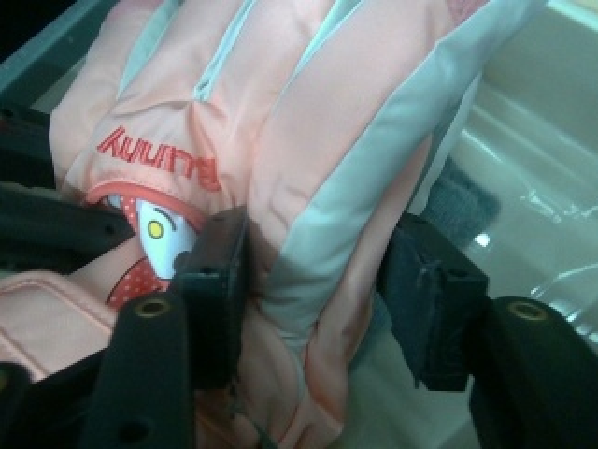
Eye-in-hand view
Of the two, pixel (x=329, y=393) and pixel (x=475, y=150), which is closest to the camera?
Of pixel (x=475, y=150) and pixel (x=329, y=393), the one nearer the lens is pixel (x=329, y=393).
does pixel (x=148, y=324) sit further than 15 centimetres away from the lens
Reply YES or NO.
NO
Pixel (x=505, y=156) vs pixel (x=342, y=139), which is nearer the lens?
In this photo, of pixel (x=505, y=156) and pixel (x=342, y=139), the one closer to the camera is pixel (x=342, y=139).
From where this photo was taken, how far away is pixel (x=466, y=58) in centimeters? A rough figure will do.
The depth of pixel (x=466, y=58) is 7 centimetres.
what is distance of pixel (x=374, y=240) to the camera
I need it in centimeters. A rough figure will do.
The distance from the camera to pixel (x=374, y=240) is 9 centimetres.
